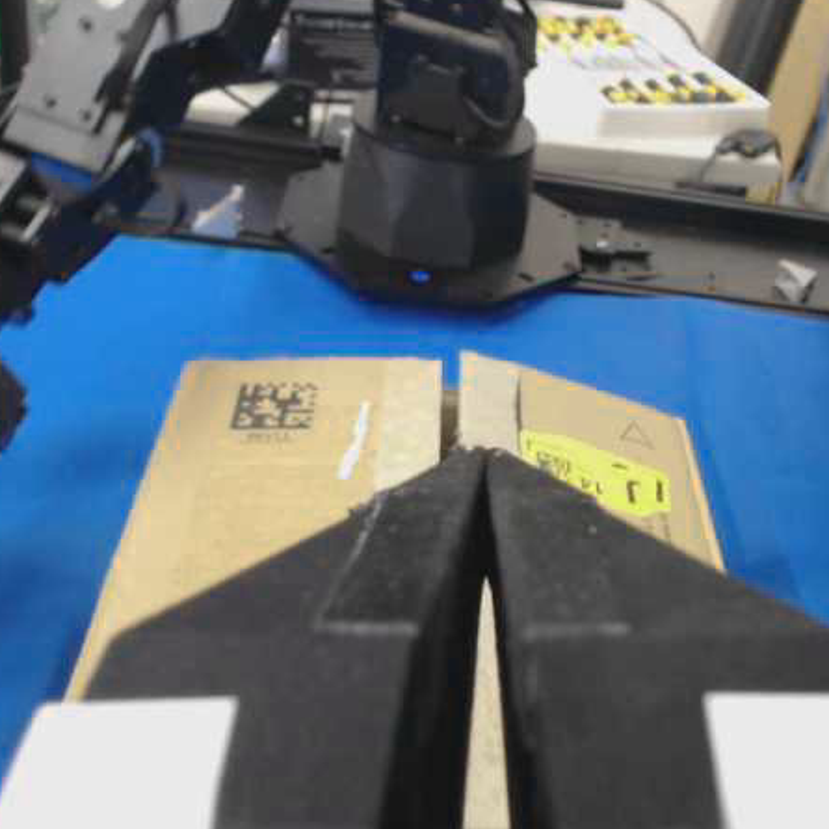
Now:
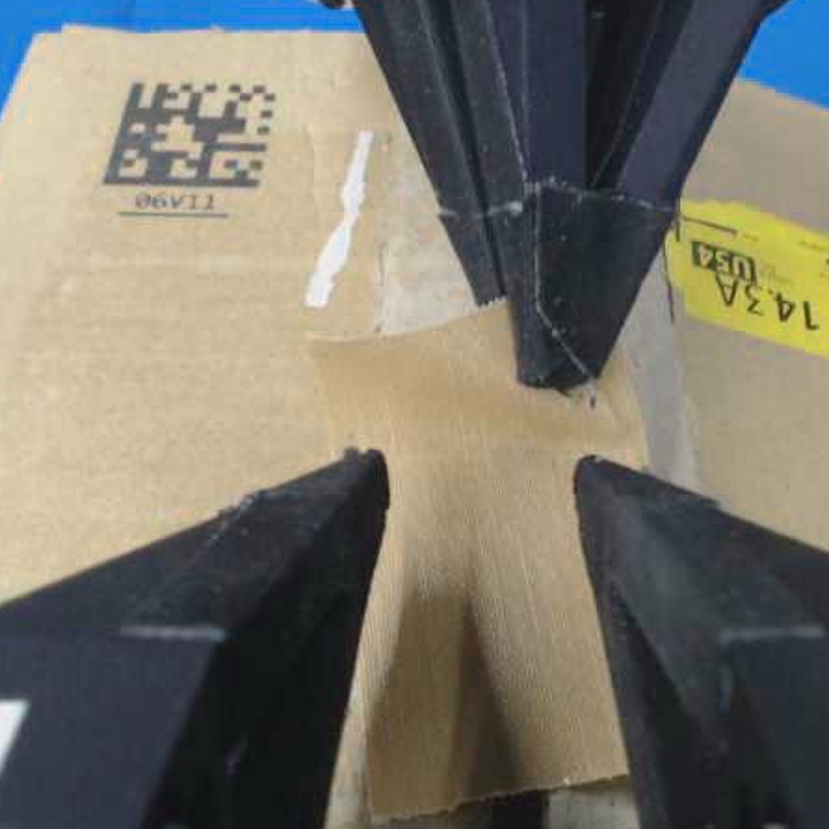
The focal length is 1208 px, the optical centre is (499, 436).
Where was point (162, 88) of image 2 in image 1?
[258, 385]
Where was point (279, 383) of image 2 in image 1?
[326, 511]
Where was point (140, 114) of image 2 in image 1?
[246, 398]
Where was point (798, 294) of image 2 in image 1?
[593, 478]
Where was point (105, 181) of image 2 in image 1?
[229, 427]
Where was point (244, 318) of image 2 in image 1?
[307, 485]
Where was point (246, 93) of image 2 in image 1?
[302, 387]
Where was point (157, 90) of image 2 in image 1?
[255, 386]
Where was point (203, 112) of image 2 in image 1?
[280, 396]
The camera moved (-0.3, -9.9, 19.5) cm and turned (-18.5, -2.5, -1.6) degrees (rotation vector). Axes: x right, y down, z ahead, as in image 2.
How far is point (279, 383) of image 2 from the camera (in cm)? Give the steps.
Match in image 1: (326, 511)
Lens distortion: small
Without the rotation = (326, 511) rotated by (18.5, 2.5, 1.6) degrees = (379, 110)
Parallax in y = 110 - 383 = -273 px
Pixels from centre = 110 - 436 = -326 px
Depth = (focal length · move down - pixels from centre · move ahead) / parallax = (1208 · (-9.9) - (-326) · 19.5) / (-273) = (-11959.2 - (-6357)) / (-273) = -5602.2 / (-273) = 20.5 cm
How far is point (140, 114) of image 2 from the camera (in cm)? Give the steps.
Match in image 1: (246, 398)
Lens distortion: small
Without the rotation = (246, 398) rotated by (18.5, 2.5, 1.6) degrees = (293, -16)
Parallax in x = 293 - 140 = 153 px
Pixels from centre = 293 - 499 = -206 px
Depth = (focal length · move right - pixels from centre · move ahead) / parallax = (1208 · (-0.3) - (-206) · 19.5) / 153 = (-362.4 - (-4017)) / 153 = 3654.6 / 153 = 23.9 cm
